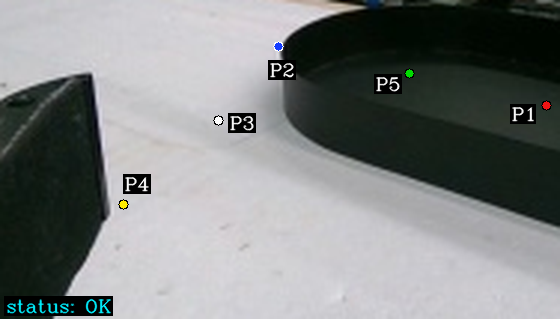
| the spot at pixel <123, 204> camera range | 25.9 centimetres |
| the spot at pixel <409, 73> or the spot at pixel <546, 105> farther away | the spot at pixel <409, 73> |
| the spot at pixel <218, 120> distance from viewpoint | 32.5 centimetres |
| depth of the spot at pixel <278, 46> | 42.8 centimetres |
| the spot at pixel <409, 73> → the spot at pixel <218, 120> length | 11.8 centimetres |
